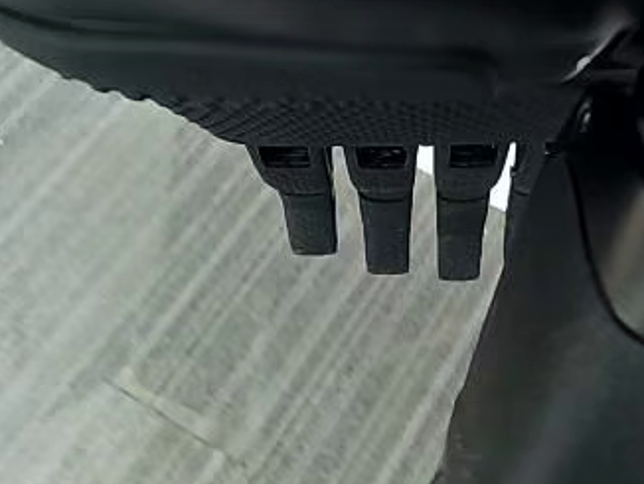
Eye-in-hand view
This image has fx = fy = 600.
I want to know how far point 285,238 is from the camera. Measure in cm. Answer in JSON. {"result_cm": 60.1}
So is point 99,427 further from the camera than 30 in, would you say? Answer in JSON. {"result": false}
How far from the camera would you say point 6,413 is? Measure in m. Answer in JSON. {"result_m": 0.581}
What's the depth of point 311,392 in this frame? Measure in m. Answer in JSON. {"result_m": 0.557}
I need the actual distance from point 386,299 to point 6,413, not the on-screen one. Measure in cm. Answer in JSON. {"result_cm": 34.6}
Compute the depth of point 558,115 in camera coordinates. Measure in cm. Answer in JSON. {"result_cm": 8.0}
